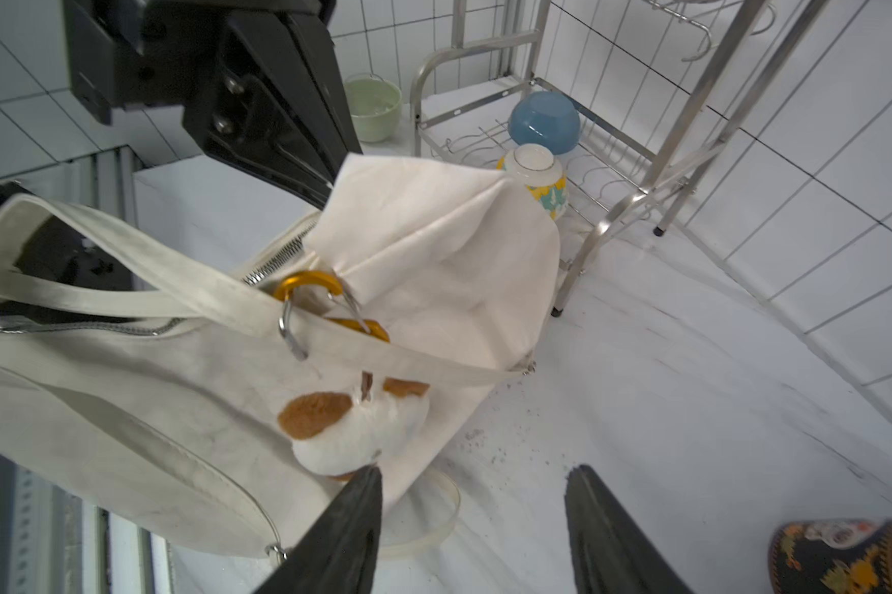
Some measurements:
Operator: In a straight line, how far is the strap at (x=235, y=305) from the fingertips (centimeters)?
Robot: Close to 9.0 cm.
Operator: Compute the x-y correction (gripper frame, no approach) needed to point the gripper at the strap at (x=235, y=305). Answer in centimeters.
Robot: The gripper should go 7.7 cm to the left and 3.5 cm up.
